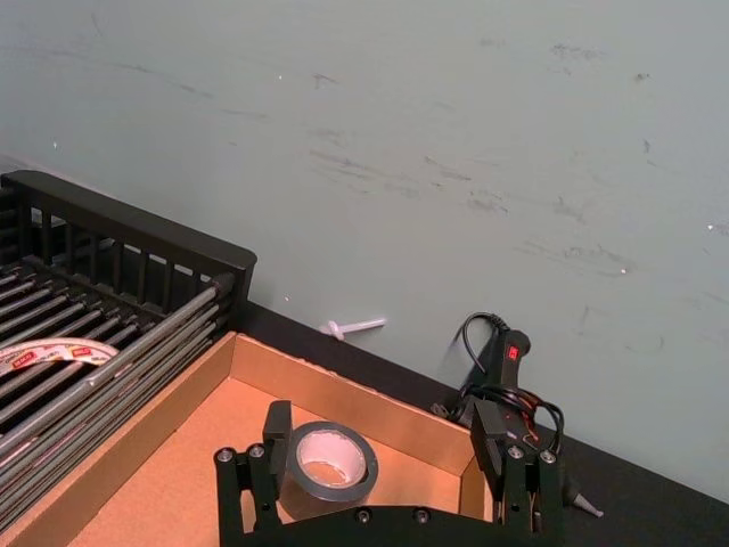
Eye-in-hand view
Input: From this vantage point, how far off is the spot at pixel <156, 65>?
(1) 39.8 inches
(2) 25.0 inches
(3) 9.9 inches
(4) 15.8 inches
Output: (4)
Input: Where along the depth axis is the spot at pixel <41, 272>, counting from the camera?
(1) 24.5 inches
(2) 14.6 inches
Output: (2)
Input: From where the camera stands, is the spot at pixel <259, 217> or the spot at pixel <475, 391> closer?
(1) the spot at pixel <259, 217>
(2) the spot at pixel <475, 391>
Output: (2)
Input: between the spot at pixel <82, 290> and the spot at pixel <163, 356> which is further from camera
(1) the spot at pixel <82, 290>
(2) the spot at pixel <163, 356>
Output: (1)
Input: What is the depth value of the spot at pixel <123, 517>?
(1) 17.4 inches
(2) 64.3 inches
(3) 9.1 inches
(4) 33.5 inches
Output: (3)
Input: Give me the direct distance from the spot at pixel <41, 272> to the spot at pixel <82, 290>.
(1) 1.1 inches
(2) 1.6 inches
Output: (2)
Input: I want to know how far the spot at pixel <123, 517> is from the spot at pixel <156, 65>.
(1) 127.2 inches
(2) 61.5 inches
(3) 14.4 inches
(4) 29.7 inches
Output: (3)
